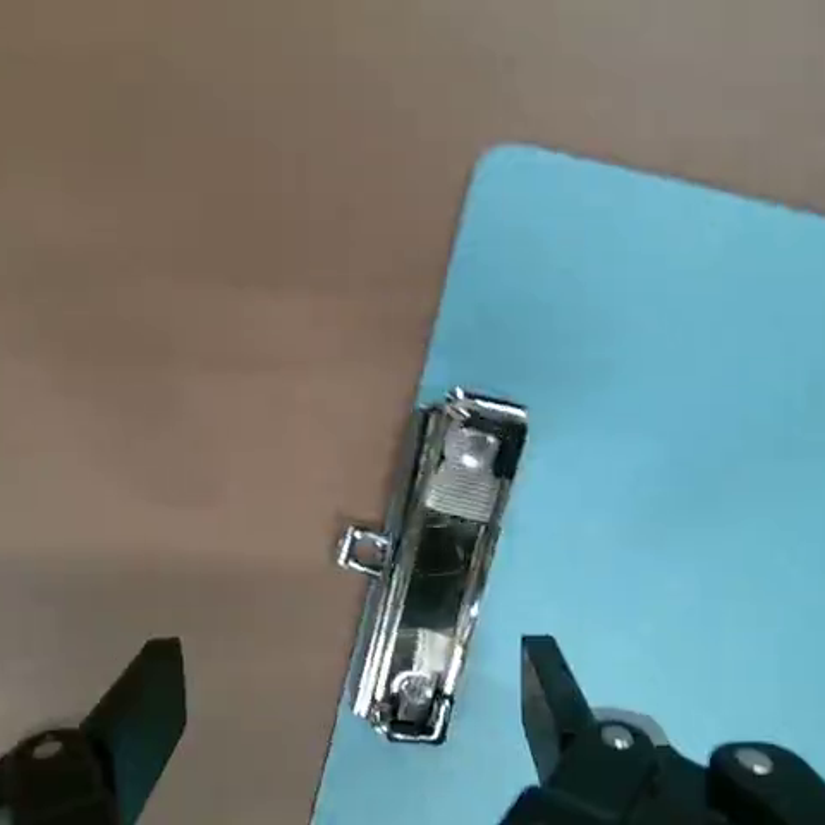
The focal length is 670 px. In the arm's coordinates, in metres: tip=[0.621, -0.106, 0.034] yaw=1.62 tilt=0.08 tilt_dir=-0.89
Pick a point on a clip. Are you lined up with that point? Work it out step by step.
Clip: at (444, 569)
Where the gripper would land: (368, 603)
Error right in the image ~ 0.020 m
Error up in the image ~ 0.011 m
Image right, in the arm's axes = (cos(yaw), sin(yaw)) = (cos(1.62), sin(1.62)) = (-0.049, 0.999)
Image up, in the arm's axes = (-sin(yaw), cos(yaw)) = (-0.999, -0.049)
Move = error right * image right + error up * image up = 0.020 * (-0.049, 0.999) + 0.011 * (-0.999, -0.049) = (-0.012, 0.019) m
Goal = tip + move = (0.621, -0.106) + (-0.012, 0.019) = (0.609, -0.087) m
Distance to move = sqrt((-0.012)**2 + 0.019**2) = 0.022 m
Lined up (within 0.02 m)? 0.022 >= 0.02, so no
